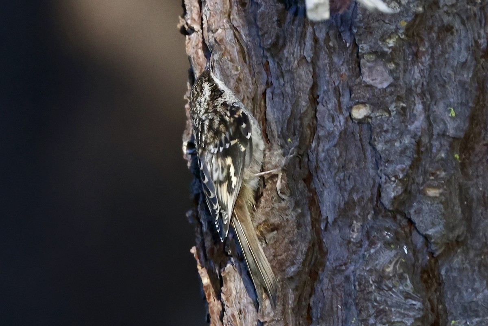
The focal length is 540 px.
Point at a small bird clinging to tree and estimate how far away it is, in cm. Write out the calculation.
Pixel: (231, 168)
Edges: (209, 59), (262, 301)
Span in the image = √((262 − 209)² + (301 − 59)²) = 248 px
True span ≈ 12.2 cm
Distance from the camera = focal length × true span ÷ span in the image = 540 × 12.2 ÷ 248 = 26.6 cm
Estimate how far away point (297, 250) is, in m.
0.24
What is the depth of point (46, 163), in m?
0.30
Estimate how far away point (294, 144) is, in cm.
23.9
